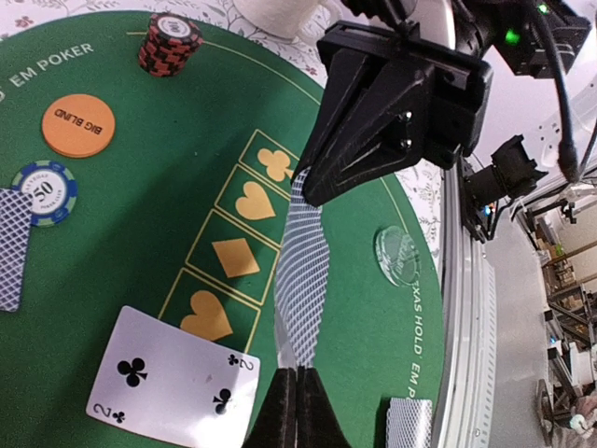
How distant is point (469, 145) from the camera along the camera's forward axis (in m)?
0.15

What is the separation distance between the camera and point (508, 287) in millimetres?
489

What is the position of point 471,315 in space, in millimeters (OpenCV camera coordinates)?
(228, 125, 357)

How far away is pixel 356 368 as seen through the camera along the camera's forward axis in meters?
0.21

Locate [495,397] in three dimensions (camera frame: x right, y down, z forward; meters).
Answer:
(0.272, 0.242, 0.327)

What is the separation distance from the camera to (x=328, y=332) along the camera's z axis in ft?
0.70

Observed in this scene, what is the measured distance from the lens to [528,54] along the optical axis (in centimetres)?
16.1

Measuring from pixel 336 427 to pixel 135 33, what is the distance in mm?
298

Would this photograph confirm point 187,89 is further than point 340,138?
Yes

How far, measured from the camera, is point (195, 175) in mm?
203

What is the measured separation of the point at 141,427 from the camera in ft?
0.39

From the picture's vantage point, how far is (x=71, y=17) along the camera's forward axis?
0.597 ft

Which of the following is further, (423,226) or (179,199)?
(423,226)

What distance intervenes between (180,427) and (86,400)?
0.05 m

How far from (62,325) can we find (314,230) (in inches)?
5.24

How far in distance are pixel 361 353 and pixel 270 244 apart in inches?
4.26

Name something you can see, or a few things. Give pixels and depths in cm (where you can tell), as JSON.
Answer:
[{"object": "clear disc", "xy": [396, 255]}, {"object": "orange big blind disc", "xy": [79, 126], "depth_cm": 15.9}, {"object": "blue chip", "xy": [46, 191], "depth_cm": 13.5}]
